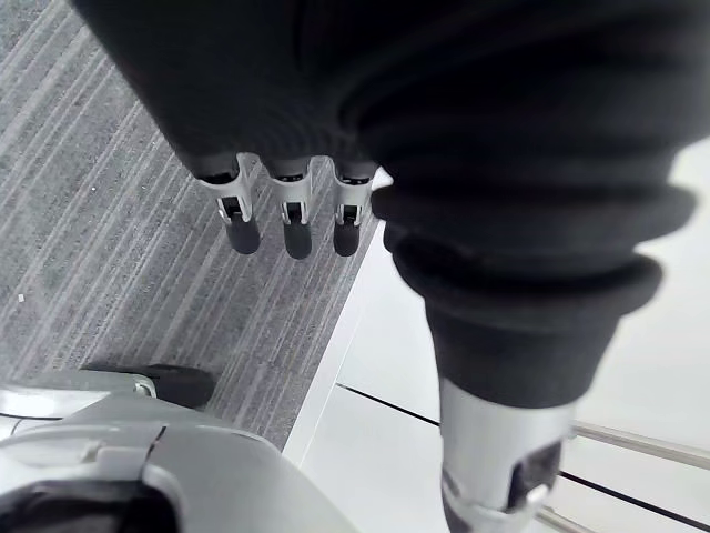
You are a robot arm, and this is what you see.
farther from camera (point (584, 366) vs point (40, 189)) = point (40, 189)
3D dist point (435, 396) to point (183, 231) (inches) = 16.6
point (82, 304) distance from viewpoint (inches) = 17.4
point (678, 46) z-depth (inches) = 1.6
